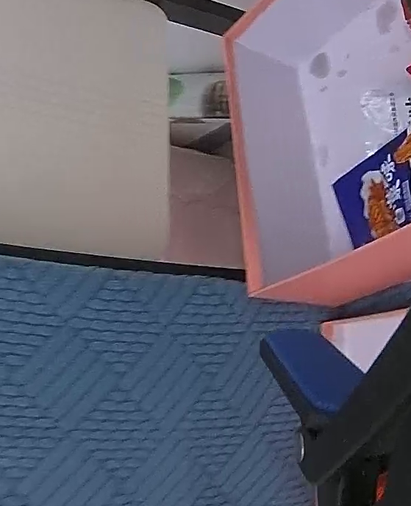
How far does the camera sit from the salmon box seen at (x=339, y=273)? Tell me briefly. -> Looks like 17.3 inches.
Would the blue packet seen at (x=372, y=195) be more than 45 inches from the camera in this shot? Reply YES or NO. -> NO
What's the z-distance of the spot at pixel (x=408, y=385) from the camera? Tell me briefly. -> Close to 2.7 inches.
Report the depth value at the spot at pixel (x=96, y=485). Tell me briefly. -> I'd estimate 14.4 inches.
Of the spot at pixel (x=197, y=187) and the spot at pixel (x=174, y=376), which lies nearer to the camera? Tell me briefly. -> The spot at pixel (x=174, y=376).
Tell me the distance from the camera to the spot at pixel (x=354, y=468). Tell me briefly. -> It's 3.5 inches away.
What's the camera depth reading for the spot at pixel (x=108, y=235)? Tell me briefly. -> The camera is 18.6 inches from the spot at pixel (x=108, y=235).
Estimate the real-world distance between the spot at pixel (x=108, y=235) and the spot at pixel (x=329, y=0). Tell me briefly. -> I get 12.9 inches.
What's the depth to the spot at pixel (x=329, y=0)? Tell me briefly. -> 19.9 inches, roughly.
